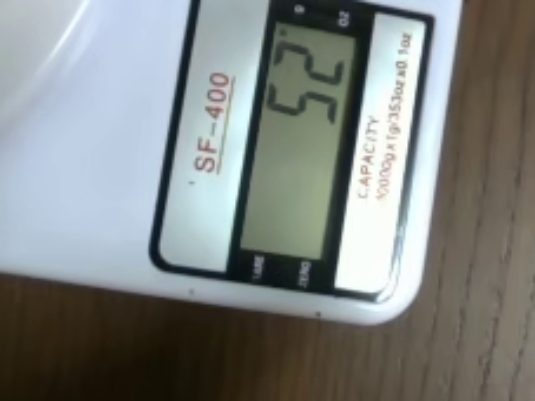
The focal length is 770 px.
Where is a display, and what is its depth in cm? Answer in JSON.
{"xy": [307, 83], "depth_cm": 17.5}
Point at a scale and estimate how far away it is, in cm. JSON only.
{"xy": [140, 119], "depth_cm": 16.7}
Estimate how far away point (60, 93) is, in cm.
16.2
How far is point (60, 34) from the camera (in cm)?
15.4
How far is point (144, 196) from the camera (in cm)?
16.6
